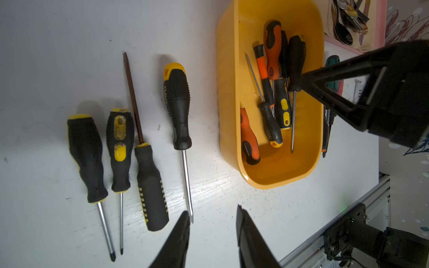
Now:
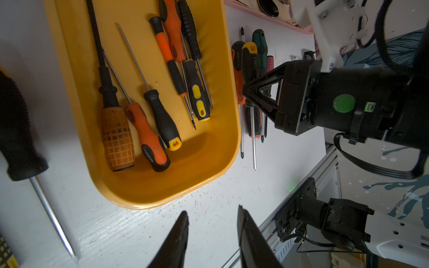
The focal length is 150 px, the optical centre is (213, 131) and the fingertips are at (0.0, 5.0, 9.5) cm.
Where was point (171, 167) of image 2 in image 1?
[259, 163]
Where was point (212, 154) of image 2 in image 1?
[291, 159]
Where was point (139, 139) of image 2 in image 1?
[241, 136]
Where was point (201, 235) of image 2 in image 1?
[265, 229]
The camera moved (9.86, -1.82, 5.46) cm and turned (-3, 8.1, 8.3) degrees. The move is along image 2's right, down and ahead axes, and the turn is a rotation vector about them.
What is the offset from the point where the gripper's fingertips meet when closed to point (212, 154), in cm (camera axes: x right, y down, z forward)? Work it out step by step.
Same point in image 1: (291, 159)
Lens distortion: small
Corrected for the turn = (291, 159) rotated by (3, -8.1, -8.3) degrees = (268, 140)
Shift in x = 268 - 212 = 56 px
Pixels from centre = 268 - 213 = 55 px
Depth = (focal length · move right - pixels from centre · move ahead) / shift = (150 · 9.86 - 55 · 5.46) / 56 = (1479 - 300.3) / 56 = 1178.7 / 56 = 21.0 cm
Right of the camera = (x - centre x) · depth / focal length = (212 - 213) · 21.0 / 150 = -0.1 cm
Down from the camera = (y - centre y) · depth / focal length = (154 - 131) · 21.0 / 150 = 3.2 cm
Offset = (right, down, depth) - fingertips = (-0.1, 3.2, 21.0) - (0.0, 5.0, 9.5) = (-0.1, -1.8, 11.5) cm
Between the fingers? no
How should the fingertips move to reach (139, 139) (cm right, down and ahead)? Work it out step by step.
Same point in image 1: (241, 136)
Lens distortion: small
Corrected for the turn = (241, 136) rotated by (3, -8.1, -8.3) degrees = (219, 126)
Shift in x = 219 - 139 = 80 px
Pixels from centre = 219 - 213 = 6 px
Depth = (focal length · move right - pixels from centre · move ahead) / shift = (150 · 9.86 - 6 · 5.46) / 80 = (1479 - 32.76) / 80 = 1446.24 / 80 = 18.1 cm
Right of the camera = (x - centre x) · depth / focal length = (139 - 213) · 18.1 / 150 = -8.9 cm
Down from the camera = (y - centre y) · depth / focal length = (139 - 131) · 18.1 / 150 = 1.0 cm
Offset = (right, down, depth) - fingertips = (-8.9, 1.0, 18.1) - (0.0, 5.0, 9.5) = (-8.9, -4.0, 8.6) cm
Between the fingers? no
